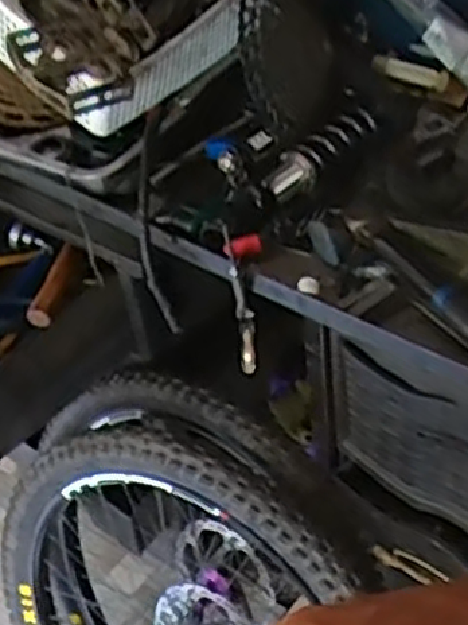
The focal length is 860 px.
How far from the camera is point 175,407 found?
3.650 ft

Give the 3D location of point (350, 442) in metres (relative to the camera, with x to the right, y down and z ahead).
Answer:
(0.137, 0.153, 1.001)

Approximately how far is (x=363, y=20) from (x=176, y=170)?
1.067ft

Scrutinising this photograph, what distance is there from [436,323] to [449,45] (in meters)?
0.387

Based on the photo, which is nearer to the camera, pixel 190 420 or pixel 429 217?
pixel 429 217

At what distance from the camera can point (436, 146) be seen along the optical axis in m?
1.024

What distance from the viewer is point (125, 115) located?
3.045ft

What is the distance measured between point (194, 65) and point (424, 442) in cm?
47.6

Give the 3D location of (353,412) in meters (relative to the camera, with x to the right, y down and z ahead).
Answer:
(0.134, 0.113, 0.955)

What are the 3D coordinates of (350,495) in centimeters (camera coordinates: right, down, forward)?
(13.6, 21.4, 99.0)

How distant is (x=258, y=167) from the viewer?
96.5 centimetres

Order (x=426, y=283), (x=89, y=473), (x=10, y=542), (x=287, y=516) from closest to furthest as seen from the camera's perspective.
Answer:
1. (x=426, y=283)
2. (x=287, y=516)
3. (x=89, y=473)
4. (x=10, y=542)

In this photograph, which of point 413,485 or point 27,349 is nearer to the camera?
point 413,485

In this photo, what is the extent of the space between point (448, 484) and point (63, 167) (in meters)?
0.518

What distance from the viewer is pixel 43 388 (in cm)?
113.9

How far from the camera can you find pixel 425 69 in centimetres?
107.4

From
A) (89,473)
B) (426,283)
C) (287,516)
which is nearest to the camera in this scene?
(426,283)

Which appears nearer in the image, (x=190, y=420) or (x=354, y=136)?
(x=354, y=136)

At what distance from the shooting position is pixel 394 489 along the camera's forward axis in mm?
977

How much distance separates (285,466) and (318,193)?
31.5 cm

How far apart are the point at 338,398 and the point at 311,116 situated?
316mm

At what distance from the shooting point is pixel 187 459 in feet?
3.270

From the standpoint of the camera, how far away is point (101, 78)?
0.869 m
